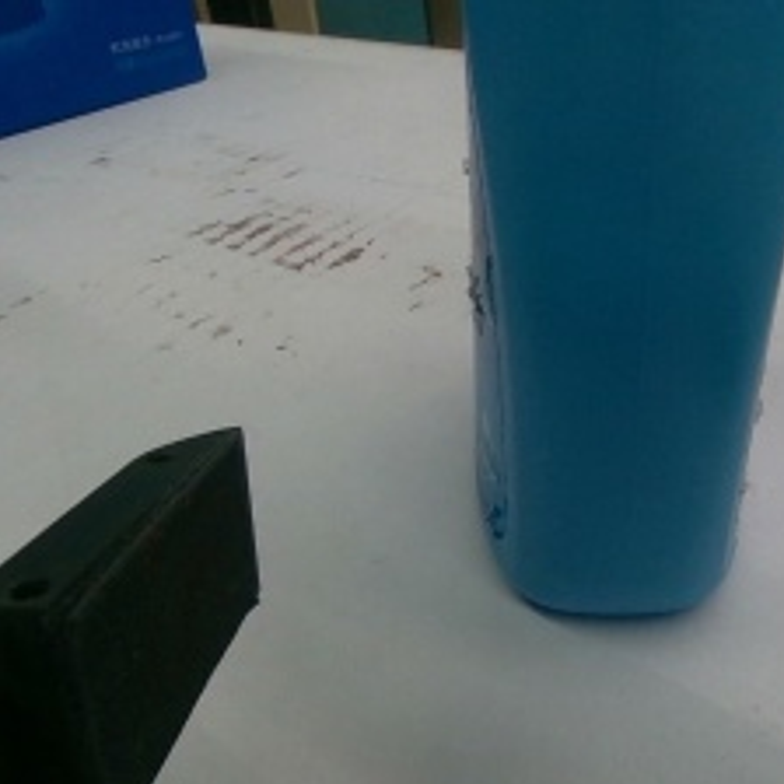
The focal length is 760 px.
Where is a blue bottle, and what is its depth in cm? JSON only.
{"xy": [642, 96], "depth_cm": 8.4}
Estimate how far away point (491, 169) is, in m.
0.094
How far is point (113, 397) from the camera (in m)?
0.198
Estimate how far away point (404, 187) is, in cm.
31.1
